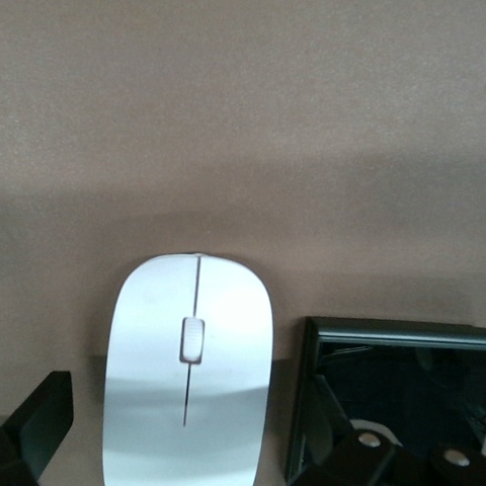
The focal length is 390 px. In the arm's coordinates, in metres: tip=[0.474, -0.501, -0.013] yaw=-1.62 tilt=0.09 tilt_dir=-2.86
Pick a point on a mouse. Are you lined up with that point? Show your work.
Mouse: pixel (189, 369)
Spot straight below the gripper: (187, 395)
Error right in the image: about 0.003 m
Error up in the image: about 0.027 m
Image right, in the arm's axes = (cos(yaw), sin(yaw)) = (cos(-1.62), sin(-1.62)) = (-0.049, -0.999)
Image up, in the arm's axes = (-sin(yaw), cos(yaw)) = (0.999, -0.049)
Move = error right * image right + error up * image up = 0.003 * (-0.049, -0.999) + 0.027 * (0.999, -0.049) = (0.027, -0.004) m
Goal = tip + move = (0.474, -0.501) + (0.027, -0.004) = (0.501, -0.505) m
Length of the move = sqrt(0.027^2 + (-0.004)^2) = 0.027 m
Lined up (within 0.02 m)? 0.027 >= 0.02, so no
